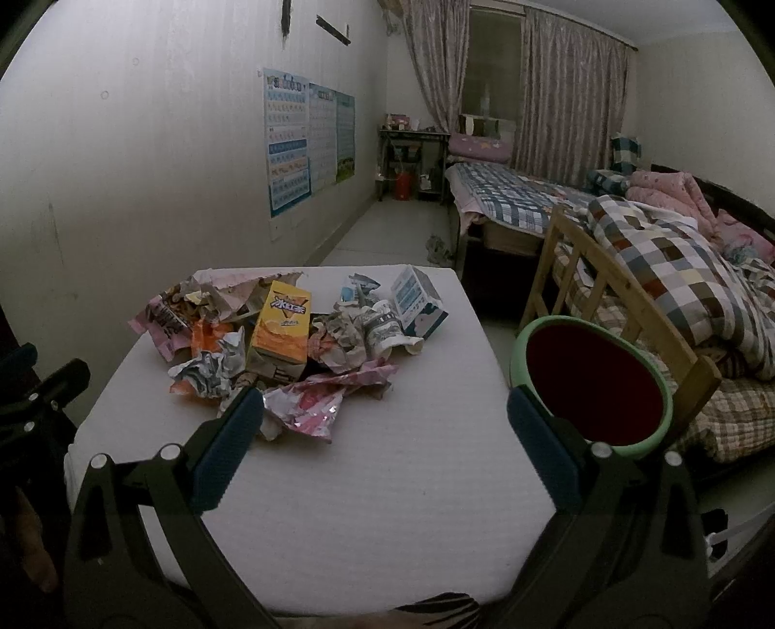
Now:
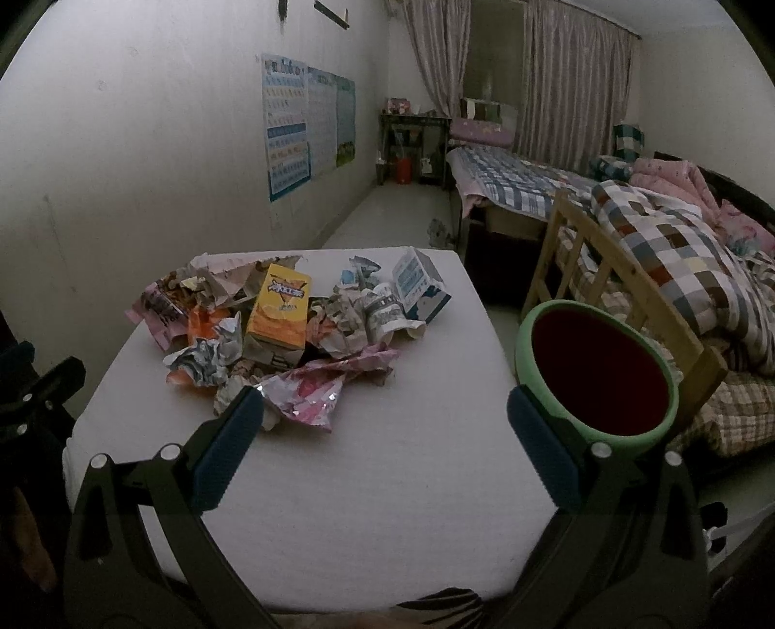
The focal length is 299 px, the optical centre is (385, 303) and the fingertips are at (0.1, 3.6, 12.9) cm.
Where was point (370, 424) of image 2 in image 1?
[369, 434]
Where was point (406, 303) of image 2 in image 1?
[404, 319]
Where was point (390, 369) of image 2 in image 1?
[388, 383]
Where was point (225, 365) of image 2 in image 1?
[229, 377]
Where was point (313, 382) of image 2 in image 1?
[314, 395]
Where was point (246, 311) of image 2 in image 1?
[249, 326]
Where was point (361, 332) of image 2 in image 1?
[361, 348]
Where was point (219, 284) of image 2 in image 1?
[222, 299]
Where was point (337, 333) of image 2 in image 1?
[338, 348]
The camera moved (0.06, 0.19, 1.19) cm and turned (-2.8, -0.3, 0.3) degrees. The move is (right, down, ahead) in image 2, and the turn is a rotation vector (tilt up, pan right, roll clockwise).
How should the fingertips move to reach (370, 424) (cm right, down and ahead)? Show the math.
Match in image 1: (369, 434)
Lens distortion: small
Corrected for the turn = (369, 434) rotated by (2.8, 0.3, -0.3) degrees = (372, 417)
Disparity in y = 417 - 424 = -7 px, too small to triangulate
Estimated depth ≈ 26.3 cm
Right of the camera ≈ -1.3 cm
Down from the camera ≈ 11.2 cm
Offset = (right, down, depth) - fingertips = (-1.3, 11.2, 26.3) - (0.1, 3.6, 12.9) = (-1.4, 7.6, 13.4) cm
Between the fingers? no
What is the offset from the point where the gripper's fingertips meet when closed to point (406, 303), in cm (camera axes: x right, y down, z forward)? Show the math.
Match in image 1: (404, 319)
Lens distortion: small
Corrected for the turn = (404, 319) rotated by (2.8, 0.3, -0.3) degrees = (406, 304)
Disparity in y = 304 - 303 = 1 px, too small to triangulate
Estimated depth ≈ 37.5 cm
Right of the camera = (x - centre x) · depth / focal length = (406 - 385) · 37.5 / 299 = 2.6 cm
Down from the camera = (y - centre y) · depth / focal length = (303 - 303) · 37.5 / 299 = 0.0 cm
Offset = (right, down, depth) - fingertips = (2.6, 0.0, 37.5) - (0.1, 3.6, 12.9) = (2.5, -3.6, 24.6) cm
Between the fingers? no
